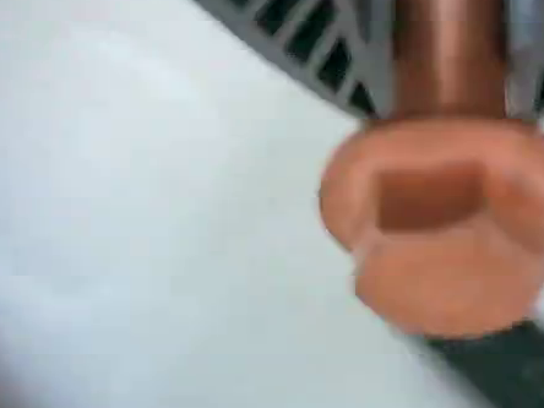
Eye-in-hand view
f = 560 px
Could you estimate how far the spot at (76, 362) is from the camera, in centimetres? 22.5 centimetres
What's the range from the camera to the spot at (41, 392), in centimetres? 22.8 centimetres
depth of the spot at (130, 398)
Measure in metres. 0.231 metres
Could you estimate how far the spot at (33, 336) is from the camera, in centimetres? 22.1 centimetres
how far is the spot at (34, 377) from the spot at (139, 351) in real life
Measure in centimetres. 4.3 centimetres
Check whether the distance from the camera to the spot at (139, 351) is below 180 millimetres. nope
